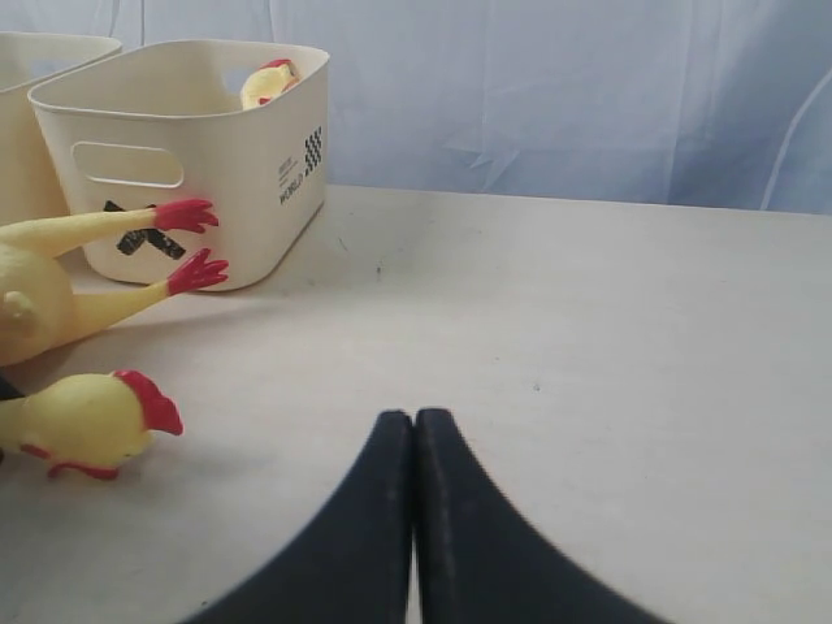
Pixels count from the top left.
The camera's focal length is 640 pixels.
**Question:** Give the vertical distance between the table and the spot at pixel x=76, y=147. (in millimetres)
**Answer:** 112 millimeters

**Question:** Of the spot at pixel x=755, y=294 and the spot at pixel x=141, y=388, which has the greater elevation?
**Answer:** The spot at pixel x=141, y=388

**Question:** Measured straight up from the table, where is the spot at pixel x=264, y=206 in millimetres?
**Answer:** 64 millimeters

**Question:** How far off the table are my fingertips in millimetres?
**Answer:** 177 millimeters

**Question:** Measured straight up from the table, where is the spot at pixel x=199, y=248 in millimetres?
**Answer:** 42 millimeters

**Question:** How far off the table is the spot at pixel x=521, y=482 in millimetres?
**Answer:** 0 millimeters

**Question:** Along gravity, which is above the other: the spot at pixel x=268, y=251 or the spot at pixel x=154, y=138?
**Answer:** The spot at pixel x=154, y=138

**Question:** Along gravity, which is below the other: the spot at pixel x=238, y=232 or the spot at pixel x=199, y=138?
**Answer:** The spot at pixel x=238, y=232

